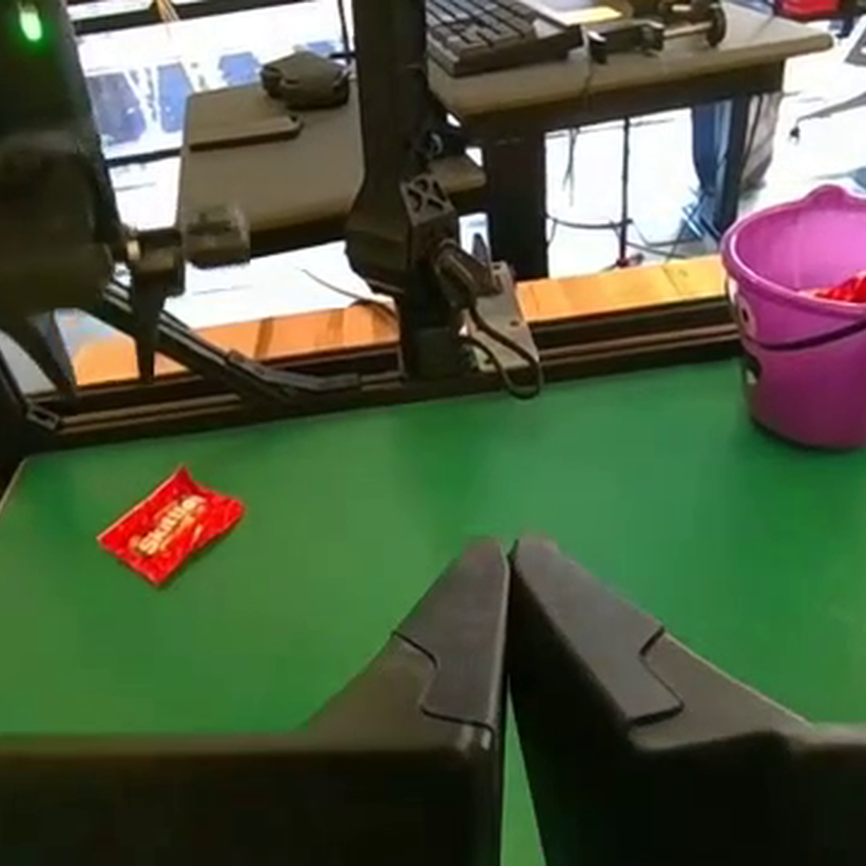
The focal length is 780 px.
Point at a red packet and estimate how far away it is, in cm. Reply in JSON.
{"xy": [186, 515], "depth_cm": 56.1}
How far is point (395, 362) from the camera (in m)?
0.686
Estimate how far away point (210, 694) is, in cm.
44.7
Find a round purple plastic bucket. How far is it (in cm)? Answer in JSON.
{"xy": [843, 359], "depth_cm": 47.6}
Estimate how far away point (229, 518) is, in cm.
55.7
